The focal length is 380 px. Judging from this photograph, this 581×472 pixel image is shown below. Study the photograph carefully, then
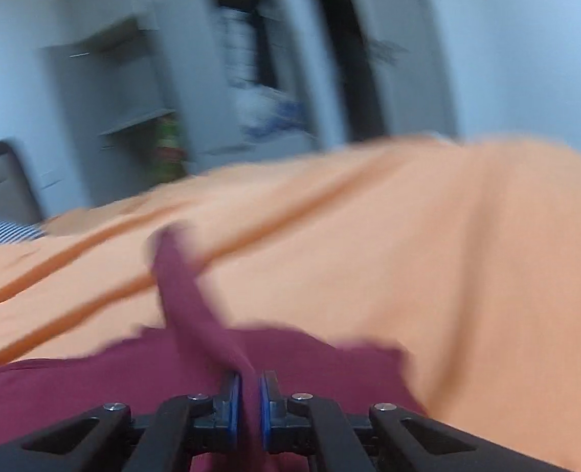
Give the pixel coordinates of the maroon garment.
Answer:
(193,314)

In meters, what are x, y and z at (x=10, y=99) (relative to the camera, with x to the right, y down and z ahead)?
(-1.867, -1.030, 1.963)

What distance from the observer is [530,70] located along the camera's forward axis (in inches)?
72.77

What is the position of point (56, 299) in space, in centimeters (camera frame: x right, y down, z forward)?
(-31.4, 7.8, 43.3)

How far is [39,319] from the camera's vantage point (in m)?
0.38

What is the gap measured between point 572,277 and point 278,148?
264.8 centimetres

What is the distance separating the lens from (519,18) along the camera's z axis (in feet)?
5.61

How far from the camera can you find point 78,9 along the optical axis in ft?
8.08

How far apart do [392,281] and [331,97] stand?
254.1 centimetres

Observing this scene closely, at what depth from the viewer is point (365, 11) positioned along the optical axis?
1853mm

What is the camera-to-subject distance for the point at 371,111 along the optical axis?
3.88 m

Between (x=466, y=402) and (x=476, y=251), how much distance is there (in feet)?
0.60

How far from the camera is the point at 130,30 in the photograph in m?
2.81

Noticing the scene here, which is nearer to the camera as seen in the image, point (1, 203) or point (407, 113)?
point (1, 203)

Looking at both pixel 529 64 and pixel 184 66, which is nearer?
pixel 529 64

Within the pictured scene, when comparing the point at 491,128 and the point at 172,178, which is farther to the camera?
the point at 172,178

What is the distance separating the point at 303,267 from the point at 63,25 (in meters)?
3.46

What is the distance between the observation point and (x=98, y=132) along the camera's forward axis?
2.91 metres
